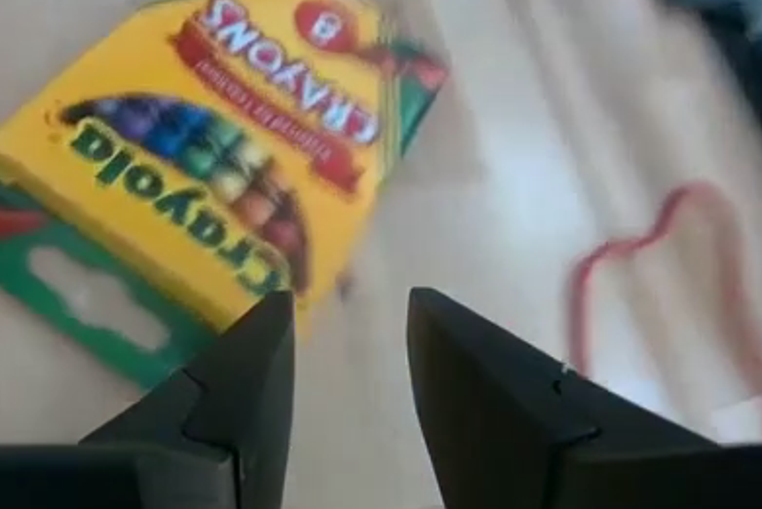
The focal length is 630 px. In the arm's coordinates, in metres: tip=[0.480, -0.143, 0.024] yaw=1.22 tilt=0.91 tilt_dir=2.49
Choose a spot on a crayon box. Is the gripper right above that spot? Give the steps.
Crayon box: pixel (190, 164)
Where the gripper would land: (296, 362)
Offset right in the image ~ -0.029 m
Offset up in the image ~ 0.036 m
Image right, in the arm's axes = (cos(yaw), sin(yaw)) = (cos(1.22), sin(1.22)) = (0.344, 0.939)
Image up, in the arm's axes = (-sin(yaw), cos(yaw)) = (-0.939, 0.344)
Move = offset right * image right + offset up * image up = -0.029 * (0.344, 0.939) + 0.036 * (-0.939, 0.344) = (-0.044, -0.015) m
Target = tip + move = (0.480, -0.143) + (-0.044, -0.015) = (0.436, -0.158) m
Length of the move = sqrt((-0.044)**2 + (-0.015)**2) = 0.046 m
Lined up (within 0.02 m)? 0.046 >= 0.02, so no
